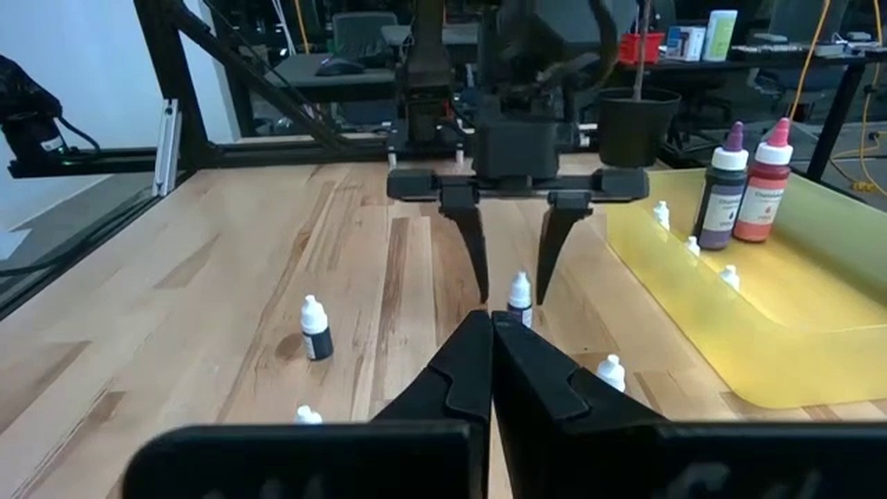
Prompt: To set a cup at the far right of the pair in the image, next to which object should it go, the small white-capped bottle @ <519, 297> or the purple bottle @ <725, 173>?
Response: The purple bottle

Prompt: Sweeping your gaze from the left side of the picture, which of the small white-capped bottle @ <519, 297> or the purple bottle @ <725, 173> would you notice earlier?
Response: The small white-capped bottle

